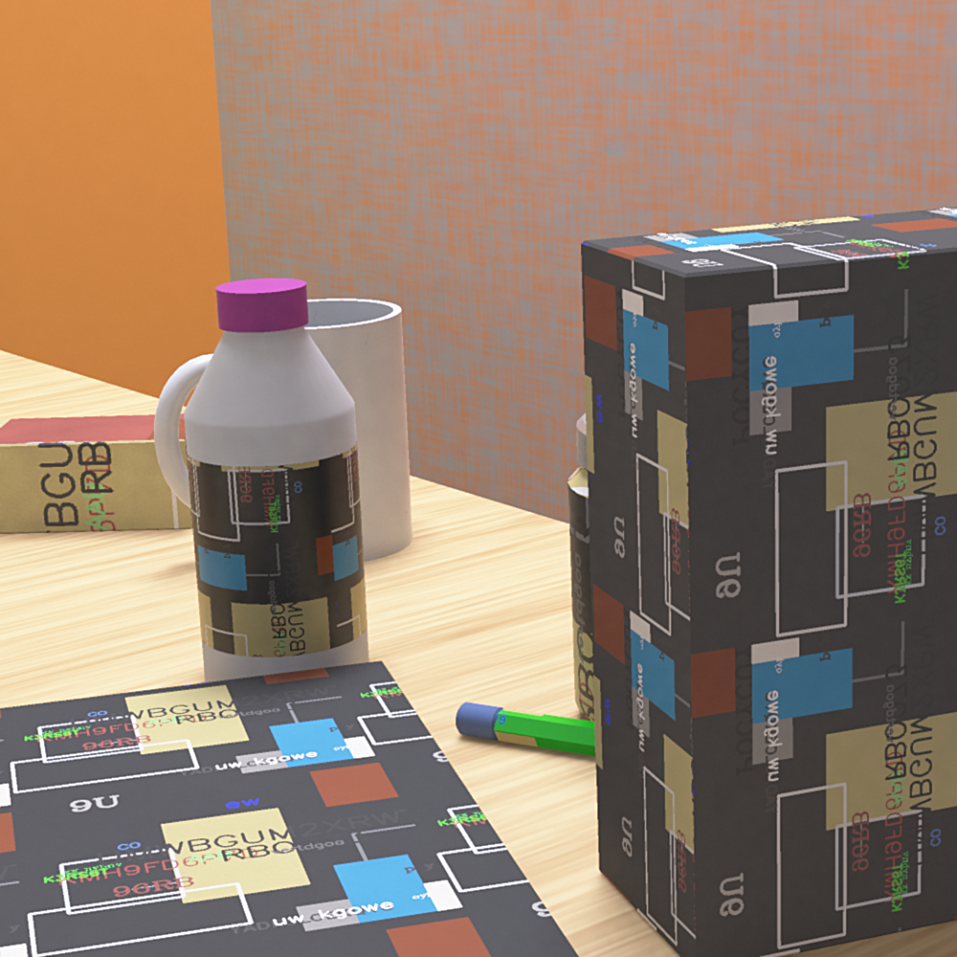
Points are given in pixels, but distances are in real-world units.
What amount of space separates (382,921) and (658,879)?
0.227 ft

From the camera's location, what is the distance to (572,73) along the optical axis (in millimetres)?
1148

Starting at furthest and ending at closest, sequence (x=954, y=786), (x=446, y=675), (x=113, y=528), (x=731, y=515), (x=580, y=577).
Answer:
1. (x=113, y=528)
2. (x=446, y=675)
3. (x=580, y=577)
4. (x=954, y=786)
5. (x=731, y=515)

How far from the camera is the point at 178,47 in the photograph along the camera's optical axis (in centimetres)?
306.5

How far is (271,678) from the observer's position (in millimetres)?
689

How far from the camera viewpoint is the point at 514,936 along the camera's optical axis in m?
0.50

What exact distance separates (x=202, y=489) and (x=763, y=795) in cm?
26.1

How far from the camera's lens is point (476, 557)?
850 millimetres

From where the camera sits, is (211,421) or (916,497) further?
(211,421)

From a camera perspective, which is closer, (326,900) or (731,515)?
(731,515)

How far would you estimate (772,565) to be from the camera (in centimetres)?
48.3

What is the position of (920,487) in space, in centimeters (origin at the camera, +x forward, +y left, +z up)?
(49.1, -10.4, -0.2)

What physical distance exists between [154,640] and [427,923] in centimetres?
27.8

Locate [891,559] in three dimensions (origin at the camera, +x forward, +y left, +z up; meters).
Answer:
(0.493, -0.097, -0.019)

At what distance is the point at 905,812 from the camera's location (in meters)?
0.51

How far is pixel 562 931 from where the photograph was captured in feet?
1.66

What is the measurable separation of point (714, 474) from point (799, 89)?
582 millimetres
